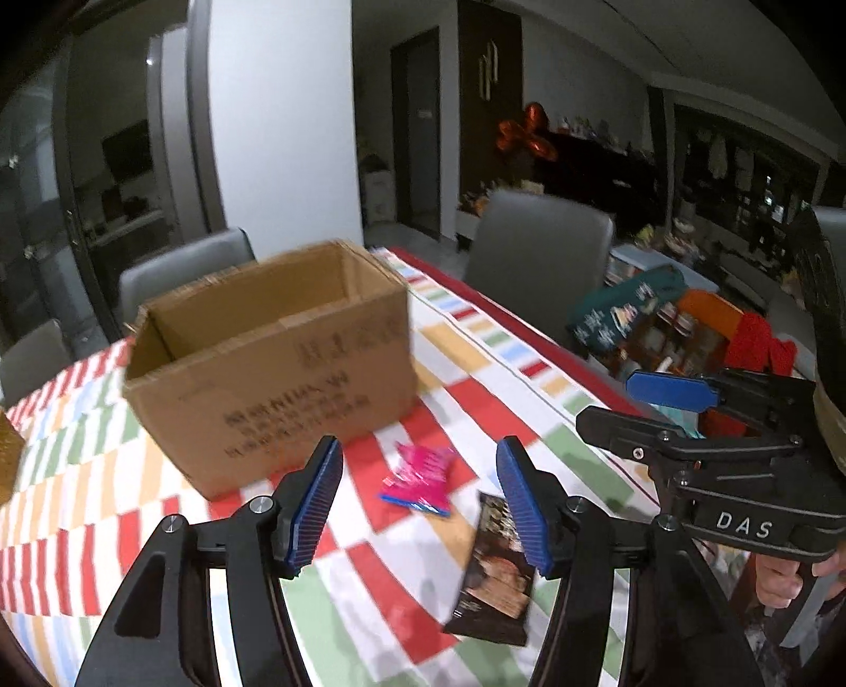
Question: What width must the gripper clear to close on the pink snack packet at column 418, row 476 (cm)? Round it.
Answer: My estimate is 5 centimeters.

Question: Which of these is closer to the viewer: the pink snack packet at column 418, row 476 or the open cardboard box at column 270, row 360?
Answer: Closer: the open cardboard box

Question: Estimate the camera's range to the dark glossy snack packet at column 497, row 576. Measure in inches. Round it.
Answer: The camera is 8 inches from the dark glossy snack packet at column 497, row 576.

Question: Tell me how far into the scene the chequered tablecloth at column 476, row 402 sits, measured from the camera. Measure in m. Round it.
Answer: Its depth is about 0.35 meters.

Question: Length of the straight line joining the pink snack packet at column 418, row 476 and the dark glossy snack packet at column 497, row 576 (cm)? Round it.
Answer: Best guess: 10 centimeters.

